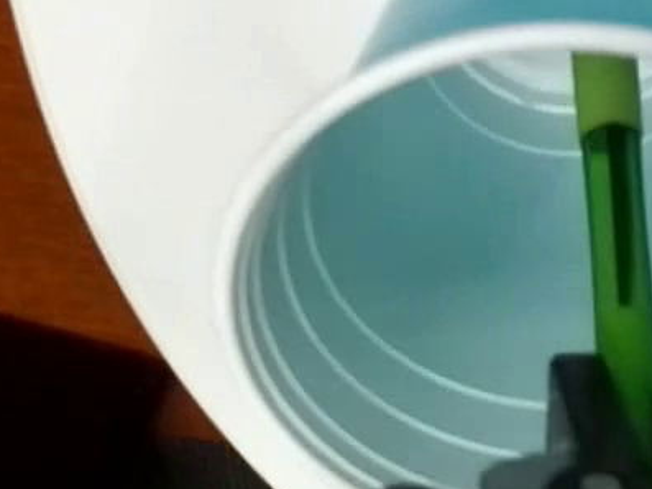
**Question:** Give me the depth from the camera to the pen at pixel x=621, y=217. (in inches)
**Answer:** 6.7

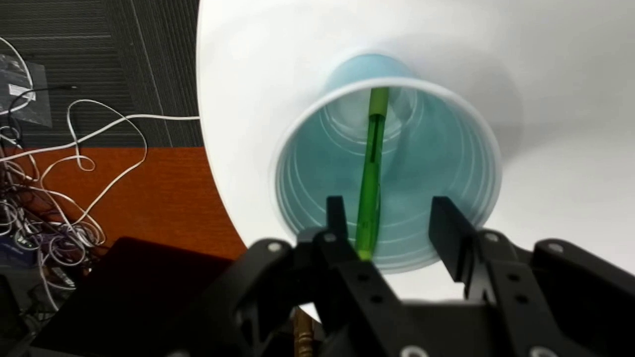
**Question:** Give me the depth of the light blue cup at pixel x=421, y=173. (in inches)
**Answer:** 8.2

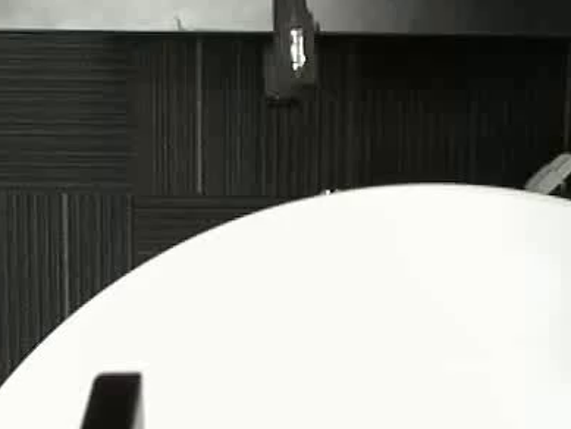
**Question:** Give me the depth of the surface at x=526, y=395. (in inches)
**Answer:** 23.1

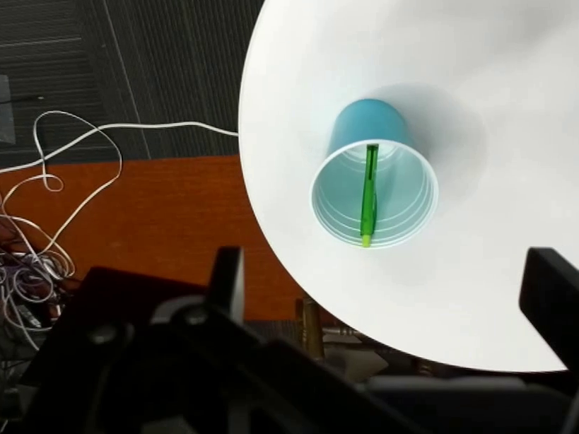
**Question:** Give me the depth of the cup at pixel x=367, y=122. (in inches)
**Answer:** 15.6

